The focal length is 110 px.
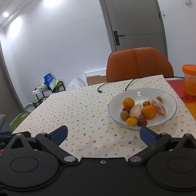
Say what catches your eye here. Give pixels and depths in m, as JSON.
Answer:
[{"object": "white plate", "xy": [170, 96], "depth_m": 0.297}]

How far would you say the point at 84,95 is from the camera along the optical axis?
561 millimetres

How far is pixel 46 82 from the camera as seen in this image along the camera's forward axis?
6.076 ft

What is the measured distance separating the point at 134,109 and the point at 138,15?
1.66 m

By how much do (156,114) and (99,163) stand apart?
0.29 meters

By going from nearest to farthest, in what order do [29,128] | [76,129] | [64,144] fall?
[64,144] → [76,129] → [29,128]

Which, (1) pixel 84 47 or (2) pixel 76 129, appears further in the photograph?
(1) pixel 84 47

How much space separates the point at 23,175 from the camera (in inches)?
1.38

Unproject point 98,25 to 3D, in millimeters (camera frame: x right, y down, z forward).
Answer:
(-12, -1122, 1476)

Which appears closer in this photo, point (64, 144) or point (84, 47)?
point (64, 144)

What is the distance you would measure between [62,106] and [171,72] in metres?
0.71

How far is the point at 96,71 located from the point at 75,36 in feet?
2.29

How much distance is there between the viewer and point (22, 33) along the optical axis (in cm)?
169.7

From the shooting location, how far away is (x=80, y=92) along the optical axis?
60.2 centimetres

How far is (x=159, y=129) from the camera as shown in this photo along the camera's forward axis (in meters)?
0.25

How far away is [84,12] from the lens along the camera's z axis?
55.13 inches

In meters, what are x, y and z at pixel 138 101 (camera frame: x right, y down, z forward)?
(0.139, 0.012, 0.373)

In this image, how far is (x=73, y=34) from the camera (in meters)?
1.61
